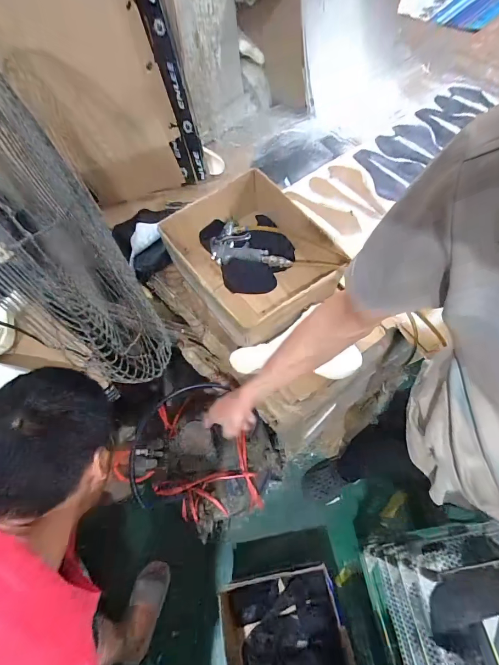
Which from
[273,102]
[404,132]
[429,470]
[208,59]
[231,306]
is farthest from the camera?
[273,102]

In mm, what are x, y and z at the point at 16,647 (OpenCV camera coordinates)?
(-229, 311, 336)

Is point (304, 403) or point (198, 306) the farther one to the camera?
point (198, 306)

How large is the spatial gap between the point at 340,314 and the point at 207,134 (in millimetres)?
864

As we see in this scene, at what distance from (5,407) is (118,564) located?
99.5cm

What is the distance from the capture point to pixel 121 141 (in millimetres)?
801

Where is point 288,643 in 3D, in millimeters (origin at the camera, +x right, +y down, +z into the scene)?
(124, 983, 1052)

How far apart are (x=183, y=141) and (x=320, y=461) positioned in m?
1.20

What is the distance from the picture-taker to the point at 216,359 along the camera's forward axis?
2.726ft

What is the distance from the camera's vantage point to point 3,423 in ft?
1.57

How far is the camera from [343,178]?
0.96 metres

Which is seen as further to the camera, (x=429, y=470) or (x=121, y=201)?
(x=121, y=201)

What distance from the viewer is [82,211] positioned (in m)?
0.84

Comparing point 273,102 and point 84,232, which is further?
point 273,102

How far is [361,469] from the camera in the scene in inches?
48.23

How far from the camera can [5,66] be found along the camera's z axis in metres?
0.72

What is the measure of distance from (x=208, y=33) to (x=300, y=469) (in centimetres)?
143.9

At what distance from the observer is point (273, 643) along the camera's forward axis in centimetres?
105.3

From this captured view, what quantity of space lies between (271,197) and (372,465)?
100.0 cm

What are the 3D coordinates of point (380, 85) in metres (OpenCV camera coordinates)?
(0.470, -0.884, 1.178)

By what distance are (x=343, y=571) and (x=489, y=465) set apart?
1.08 m

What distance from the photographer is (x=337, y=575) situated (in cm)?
119.0

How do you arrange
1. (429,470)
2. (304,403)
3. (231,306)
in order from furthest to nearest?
(231,306) > (304,403) > (429,470)
